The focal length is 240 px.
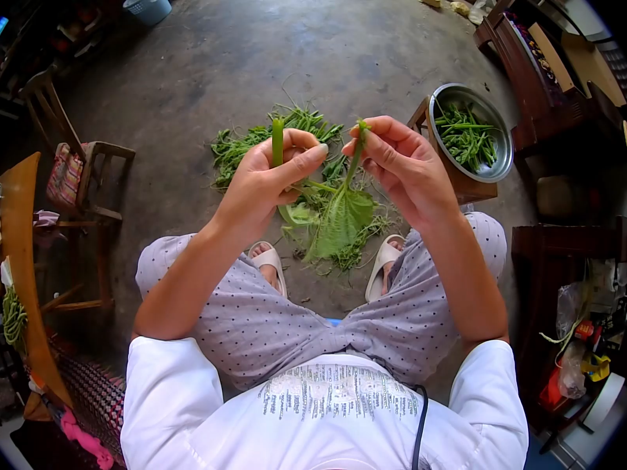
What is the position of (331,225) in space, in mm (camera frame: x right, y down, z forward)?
(15, -8, 201)

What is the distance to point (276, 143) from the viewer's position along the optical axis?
0.646 feet

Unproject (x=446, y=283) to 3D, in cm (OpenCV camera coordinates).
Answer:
(16.1, 5.8, 25.5)

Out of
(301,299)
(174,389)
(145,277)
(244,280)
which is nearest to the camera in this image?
(174,389)

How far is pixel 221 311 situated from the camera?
0.35 meters

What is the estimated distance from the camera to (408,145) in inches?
8.07

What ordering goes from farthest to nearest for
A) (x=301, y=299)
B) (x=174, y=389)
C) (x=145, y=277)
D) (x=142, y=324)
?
1. (x=301, y=299)
2. (x=145, y=277)
3. (x=142, y=324)
4. (x=174, y=389)

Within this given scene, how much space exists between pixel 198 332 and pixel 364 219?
301 millimetres

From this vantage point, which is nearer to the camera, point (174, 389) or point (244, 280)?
point (174, 389)

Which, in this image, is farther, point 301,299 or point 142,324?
point 301,299

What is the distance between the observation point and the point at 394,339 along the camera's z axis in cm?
39.2

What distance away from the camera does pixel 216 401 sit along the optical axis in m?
0.22

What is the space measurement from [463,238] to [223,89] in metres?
0.99

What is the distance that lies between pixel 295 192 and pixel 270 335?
0.29 m

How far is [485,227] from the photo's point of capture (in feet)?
0.96

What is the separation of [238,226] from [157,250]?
20.0 centimetres

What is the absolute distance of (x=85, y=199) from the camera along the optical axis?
594 millimetres

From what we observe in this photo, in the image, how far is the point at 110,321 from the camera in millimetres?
818

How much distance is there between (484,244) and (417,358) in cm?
22.7

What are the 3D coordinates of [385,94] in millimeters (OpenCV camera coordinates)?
(291, -548, 803)

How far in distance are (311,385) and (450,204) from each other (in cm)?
25.8

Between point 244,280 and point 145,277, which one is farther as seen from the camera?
point 244,280

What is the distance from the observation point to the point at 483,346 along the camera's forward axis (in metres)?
0.24
